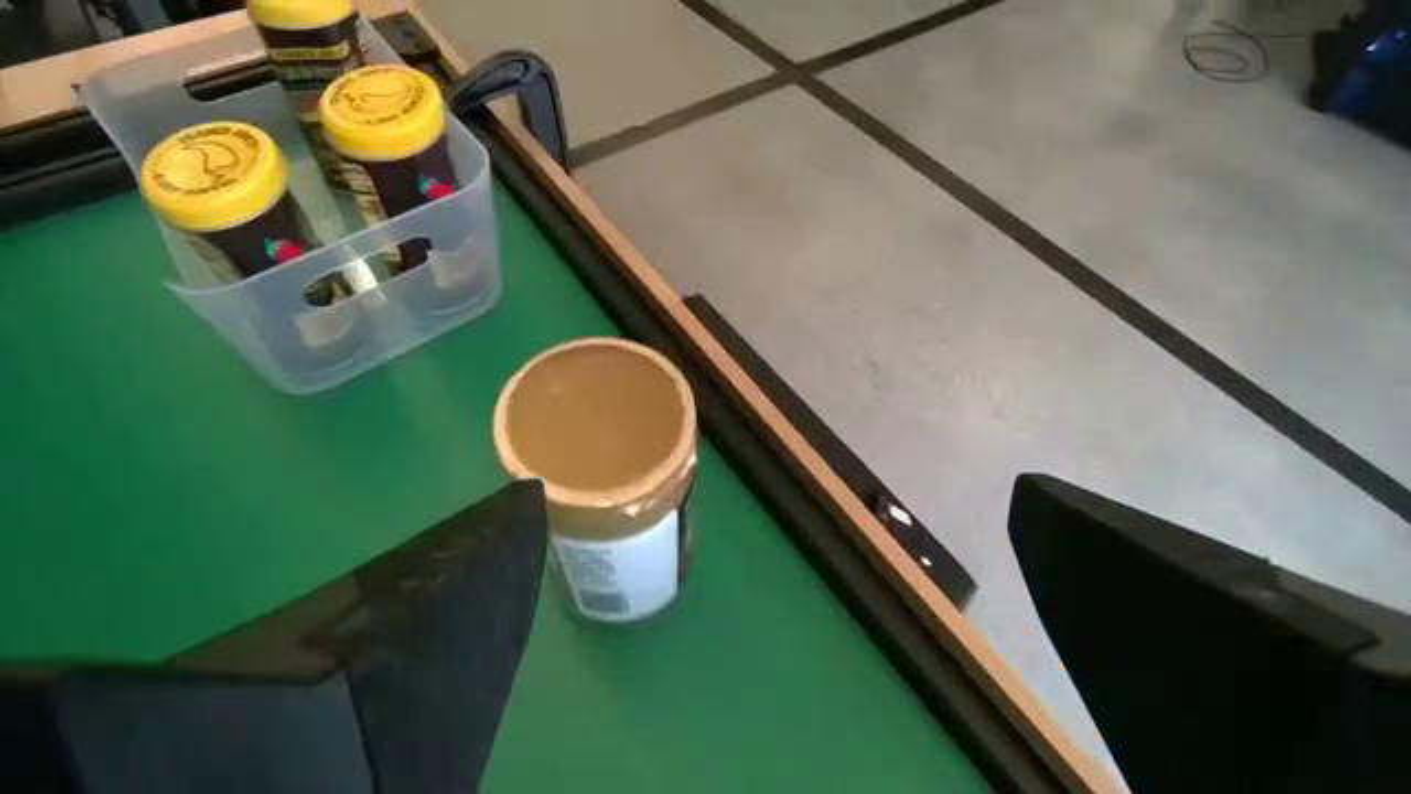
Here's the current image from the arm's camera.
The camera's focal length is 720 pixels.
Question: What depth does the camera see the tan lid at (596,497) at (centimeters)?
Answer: Roughly 19 centimeters.

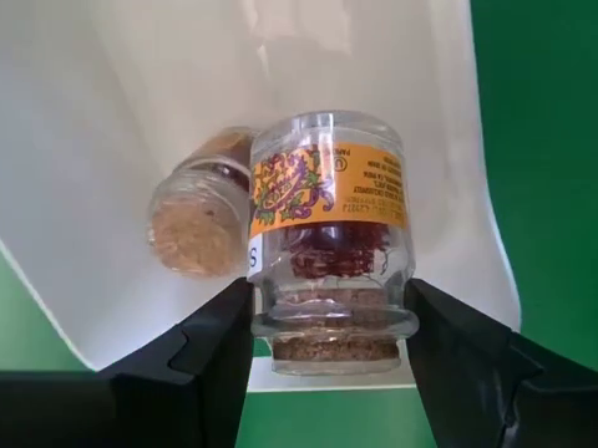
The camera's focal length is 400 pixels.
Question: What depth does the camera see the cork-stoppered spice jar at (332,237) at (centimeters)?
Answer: Roughly 9 centimeters.

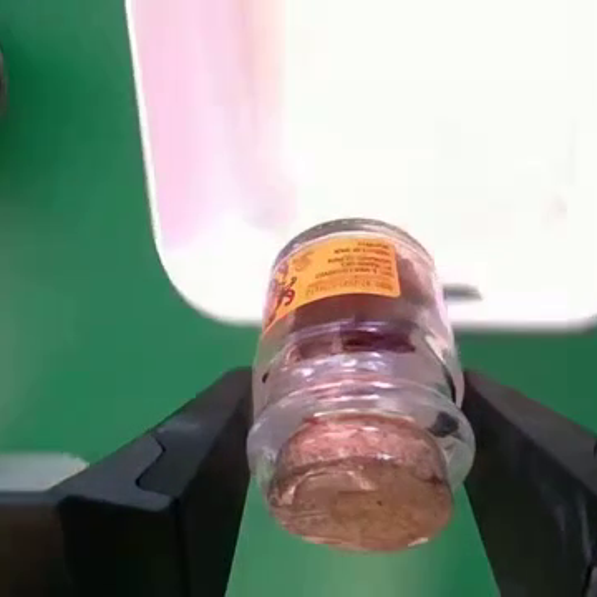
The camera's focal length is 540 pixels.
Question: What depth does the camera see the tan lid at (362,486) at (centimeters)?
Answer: Roughly 8 centimeters.

